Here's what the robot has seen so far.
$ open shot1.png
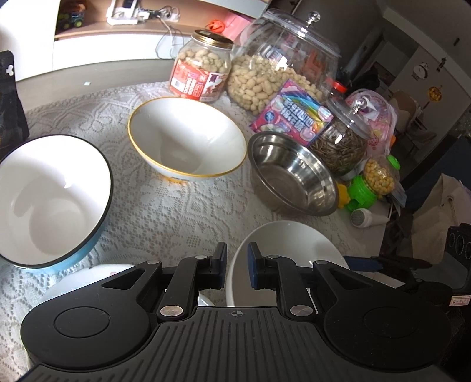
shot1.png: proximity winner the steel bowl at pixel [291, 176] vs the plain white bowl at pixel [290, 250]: The plain white bowl
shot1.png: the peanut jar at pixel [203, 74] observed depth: 15.0 inches
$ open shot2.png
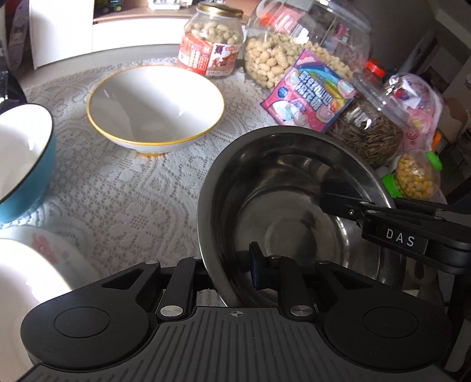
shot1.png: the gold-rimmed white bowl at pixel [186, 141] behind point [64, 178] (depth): 5.3 inches
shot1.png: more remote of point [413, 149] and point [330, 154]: Point [413, 149]
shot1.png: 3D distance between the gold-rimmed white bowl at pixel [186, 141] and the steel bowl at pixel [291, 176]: 8.0 inches
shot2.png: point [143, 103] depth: 10.1 inches
